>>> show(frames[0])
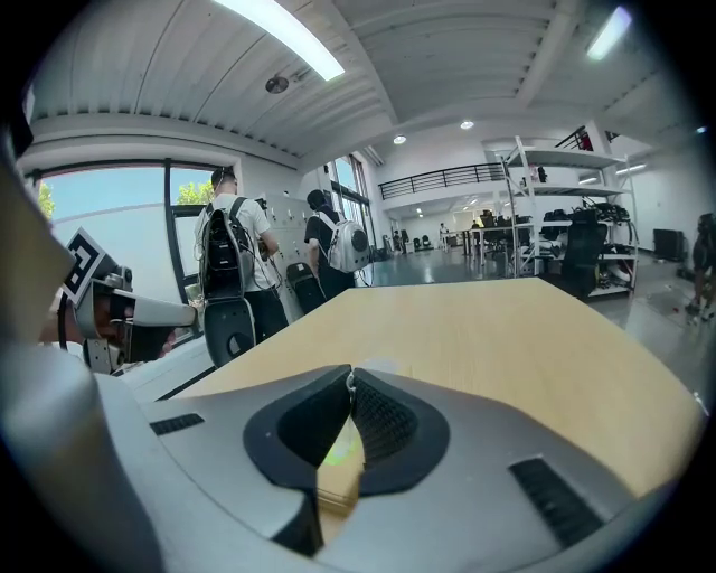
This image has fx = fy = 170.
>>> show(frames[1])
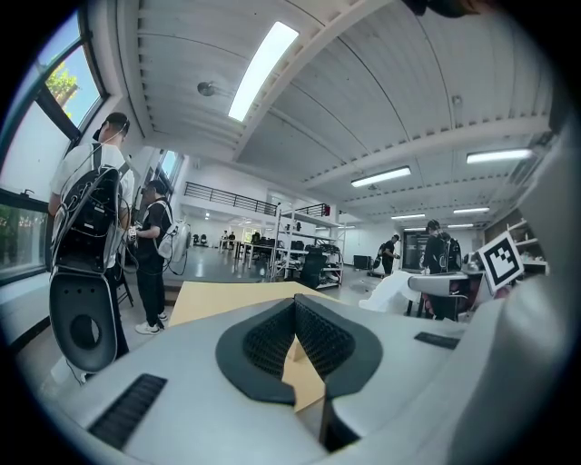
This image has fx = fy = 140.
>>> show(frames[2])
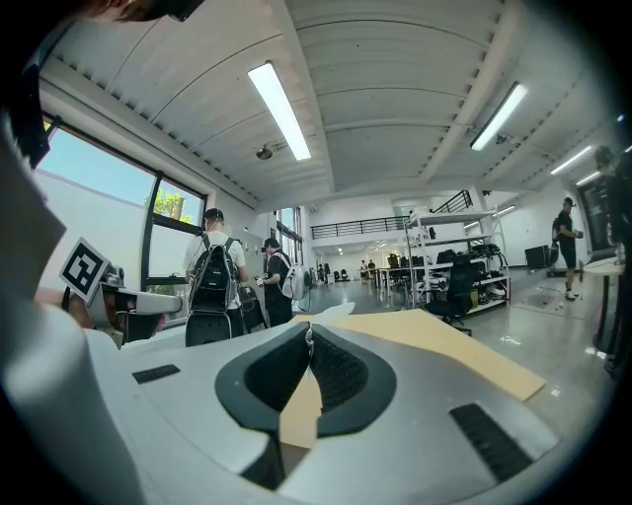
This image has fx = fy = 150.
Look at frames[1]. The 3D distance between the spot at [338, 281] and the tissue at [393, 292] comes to 151.4 inches.
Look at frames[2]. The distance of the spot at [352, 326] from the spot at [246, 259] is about 77.2 inches.
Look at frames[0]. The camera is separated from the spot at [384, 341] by 16.0 inches.
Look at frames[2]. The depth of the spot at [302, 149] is 59.2 inches.
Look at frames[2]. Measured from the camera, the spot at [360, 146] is 73.1 inches away.
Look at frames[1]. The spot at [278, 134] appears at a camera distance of 76.4 inches.
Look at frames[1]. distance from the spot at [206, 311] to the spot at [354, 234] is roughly 232.5 inches
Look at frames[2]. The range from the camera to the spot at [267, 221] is 149.7 inches.
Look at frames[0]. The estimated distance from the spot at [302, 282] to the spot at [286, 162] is 82.0 inches.
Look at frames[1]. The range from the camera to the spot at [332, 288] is 135.2 inches.
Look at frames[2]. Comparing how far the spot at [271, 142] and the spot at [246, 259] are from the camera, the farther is the spot at [246, 259].
